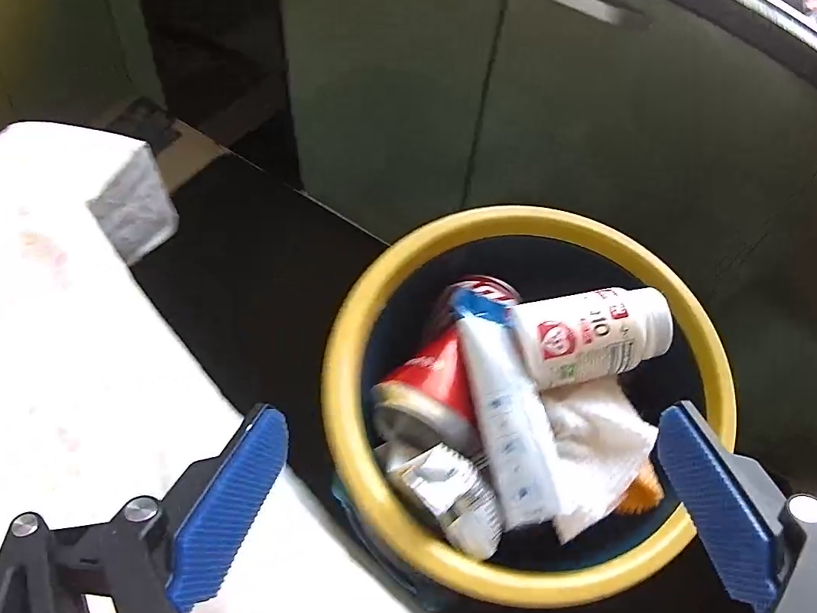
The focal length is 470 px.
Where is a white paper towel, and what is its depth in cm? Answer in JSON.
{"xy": [598, 452], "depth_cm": 21.4}
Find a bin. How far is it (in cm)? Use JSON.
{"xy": [357, 307], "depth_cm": 24.7}
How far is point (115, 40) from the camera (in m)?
1.016
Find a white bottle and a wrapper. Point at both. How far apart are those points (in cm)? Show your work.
White bottle: pixel (590, 338), depth ~ 22.6 cm
Wrapper: pixel (510, 429), depth ~ 20.9 cm
Gap in the image plane ~ 5.8 cm
Depth gap = 22.6 - 20.9 = 1.7 cm
Total distance = sqrt(gap in the image plane**2 + depth gap**2) = sqrt(5.8**2 + 1.7**2) = 6.0 cm
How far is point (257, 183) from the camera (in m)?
1.102
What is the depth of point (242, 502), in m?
0.086
